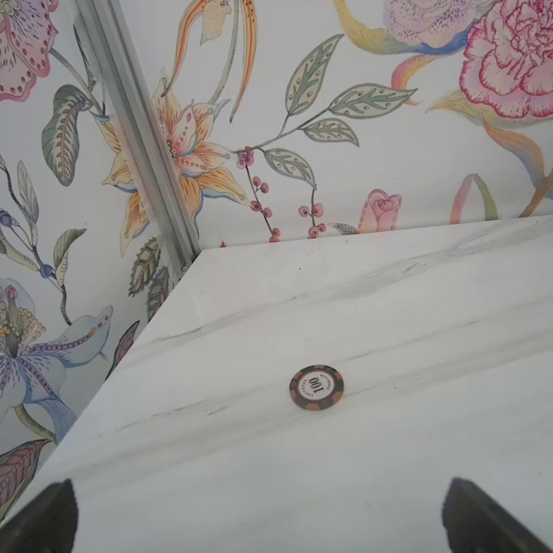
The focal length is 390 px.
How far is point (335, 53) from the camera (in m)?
0.413
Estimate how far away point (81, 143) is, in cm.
45.0
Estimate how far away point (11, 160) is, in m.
0.367
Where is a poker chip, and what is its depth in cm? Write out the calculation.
Position in the image: (318, 382)
Endpoints: (289, 387), (343, 387)
Size in the image = 343 - 289 = 54 px
True size ≈ 4.0 cm
Distance from the camera = focal length · true size / size in the image = 390 · 4.0 / 54 = 28.9 cm
